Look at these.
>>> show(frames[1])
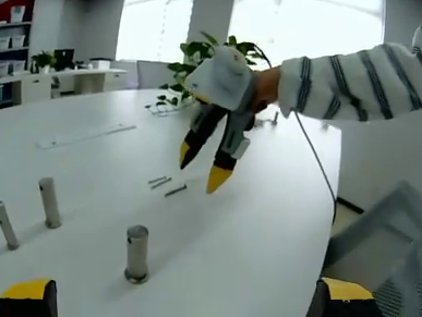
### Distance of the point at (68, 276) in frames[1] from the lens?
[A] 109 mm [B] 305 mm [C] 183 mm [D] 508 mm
C

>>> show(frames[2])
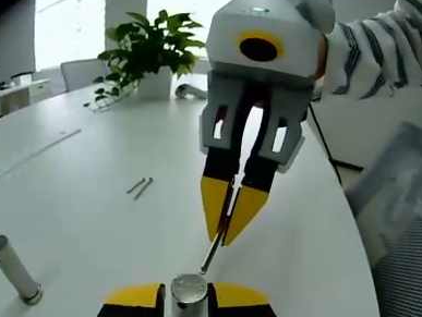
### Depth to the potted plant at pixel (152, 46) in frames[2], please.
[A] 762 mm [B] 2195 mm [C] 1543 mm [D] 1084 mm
A

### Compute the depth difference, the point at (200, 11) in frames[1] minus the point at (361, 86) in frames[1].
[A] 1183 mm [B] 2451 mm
B

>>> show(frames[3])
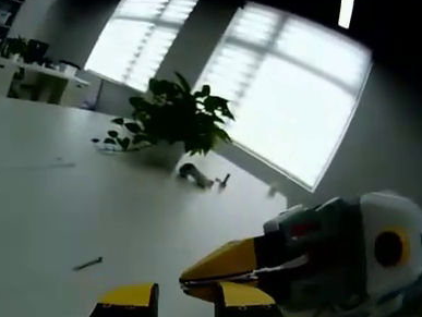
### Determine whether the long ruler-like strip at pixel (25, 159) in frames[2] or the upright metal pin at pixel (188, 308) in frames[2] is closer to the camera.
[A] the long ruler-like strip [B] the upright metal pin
B

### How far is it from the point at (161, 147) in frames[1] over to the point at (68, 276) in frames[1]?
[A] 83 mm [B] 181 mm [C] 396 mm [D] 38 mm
C

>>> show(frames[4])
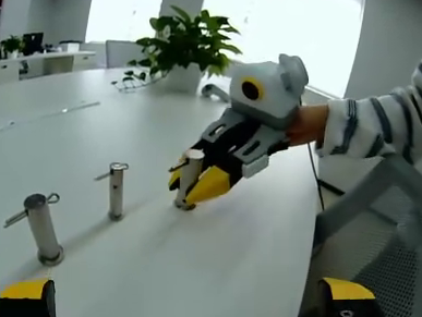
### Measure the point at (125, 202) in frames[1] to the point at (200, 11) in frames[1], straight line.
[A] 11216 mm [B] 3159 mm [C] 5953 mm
B

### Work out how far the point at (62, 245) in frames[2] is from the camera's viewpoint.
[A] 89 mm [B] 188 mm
B

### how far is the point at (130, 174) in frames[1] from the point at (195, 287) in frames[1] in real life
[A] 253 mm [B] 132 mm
A

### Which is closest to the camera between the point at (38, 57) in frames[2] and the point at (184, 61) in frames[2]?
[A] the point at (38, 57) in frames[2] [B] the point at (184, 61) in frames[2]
B

